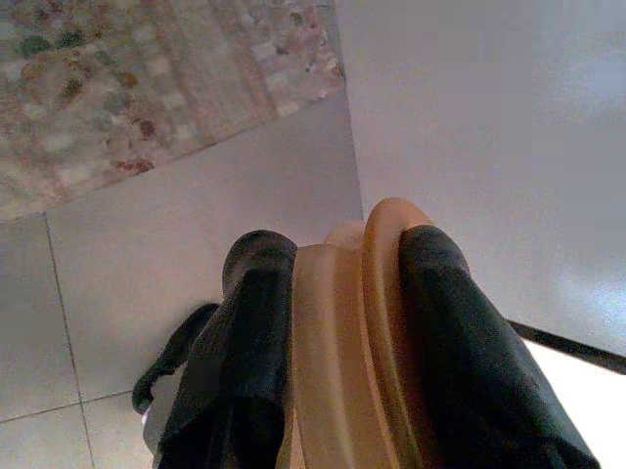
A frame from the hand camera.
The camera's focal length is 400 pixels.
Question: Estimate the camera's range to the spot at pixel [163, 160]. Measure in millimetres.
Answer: Somewhere near 595 millimetres.

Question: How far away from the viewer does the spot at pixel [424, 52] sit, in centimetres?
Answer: 43.3 centimetres, roughly.

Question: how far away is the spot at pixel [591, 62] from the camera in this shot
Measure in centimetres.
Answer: I'd say 27.0 centimetres.

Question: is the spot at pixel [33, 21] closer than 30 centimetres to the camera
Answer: no

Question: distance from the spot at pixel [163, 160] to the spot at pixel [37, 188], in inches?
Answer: About 6.9 inches.

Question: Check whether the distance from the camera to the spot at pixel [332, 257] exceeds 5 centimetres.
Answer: yes

